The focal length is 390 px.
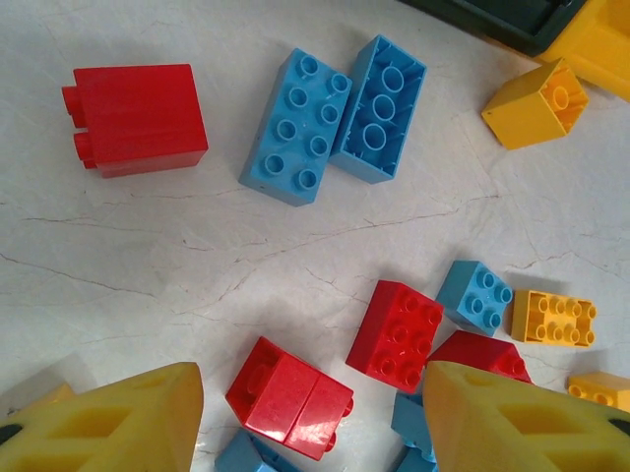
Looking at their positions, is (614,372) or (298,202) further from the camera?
(614,372)

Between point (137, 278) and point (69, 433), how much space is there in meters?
0.099

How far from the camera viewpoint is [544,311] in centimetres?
23.0

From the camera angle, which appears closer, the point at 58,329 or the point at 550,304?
the point at 58,329

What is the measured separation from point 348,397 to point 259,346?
46 millimetres

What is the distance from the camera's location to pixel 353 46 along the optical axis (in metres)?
0.206

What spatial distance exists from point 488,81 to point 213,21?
17.5cm

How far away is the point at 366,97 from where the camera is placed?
19.1 cm

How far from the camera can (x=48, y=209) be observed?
0.148 meters

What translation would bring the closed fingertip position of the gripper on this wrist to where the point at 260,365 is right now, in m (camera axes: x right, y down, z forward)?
(-0.022, 0.020, 0.074)

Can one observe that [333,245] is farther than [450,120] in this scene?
No

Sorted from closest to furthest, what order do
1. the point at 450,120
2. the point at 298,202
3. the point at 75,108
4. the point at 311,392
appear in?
the point at 75,108, the point at 311,392, the point at 298,202, the point at 450,120

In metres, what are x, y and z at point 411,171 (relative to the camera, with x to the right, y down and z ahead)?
(0.058, -0.037, 0.220)

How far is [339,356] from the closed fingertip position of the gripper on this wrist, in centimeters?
10.8

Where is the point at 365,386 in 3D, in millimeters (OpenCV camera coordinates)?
(30, 79, 203)

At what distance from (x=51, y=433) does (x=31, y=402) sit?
10.7cm

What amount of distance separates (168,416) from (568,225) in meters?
0.298

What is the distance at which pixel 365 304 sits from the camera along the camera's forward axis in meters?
0.205

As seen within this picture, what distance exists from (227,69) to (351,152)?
0.070 m

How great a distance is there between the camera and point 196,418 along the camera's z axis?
8.9 cm

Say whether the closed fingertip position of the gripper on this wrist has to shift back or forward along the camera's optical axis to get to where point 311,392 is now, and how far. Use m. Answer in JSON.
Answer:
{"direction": "forward", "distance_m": 0.063}

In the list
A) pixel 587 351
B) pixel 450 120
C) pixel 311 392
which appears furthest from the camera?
pixel 587 351

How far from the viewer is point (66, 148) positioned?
0.494 ft

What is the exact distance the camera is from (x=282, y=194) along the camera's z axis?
6.81 inches

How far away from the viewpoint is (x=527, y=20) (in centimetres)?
21.1

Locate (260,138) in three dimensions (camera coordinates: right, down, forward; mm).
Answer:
(-21, -43, 168)

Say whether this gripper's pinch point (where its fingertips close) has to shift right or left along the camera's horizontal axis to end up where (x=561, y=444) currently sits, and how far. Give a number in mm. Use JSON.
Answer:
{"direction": "right", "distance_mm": 37}
